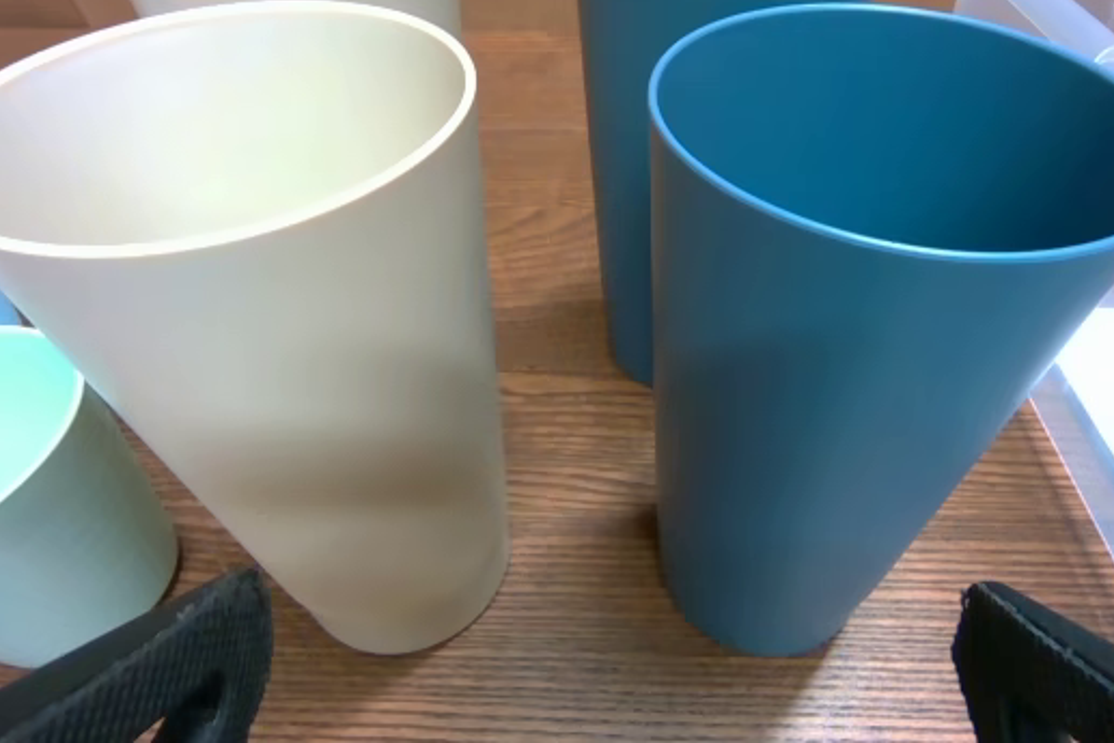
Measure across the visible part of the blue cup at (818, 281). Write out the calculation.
True size ≈ 8.2 cm
Endpoints: (653, 150), (1000, 426)
Apparent size = √((1000 - 653)² + (426 - 150)²) = 443 px
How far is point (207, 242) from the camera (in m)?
0.10
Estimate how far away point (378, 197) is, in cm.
10.6
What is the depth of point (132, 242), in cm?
14.9
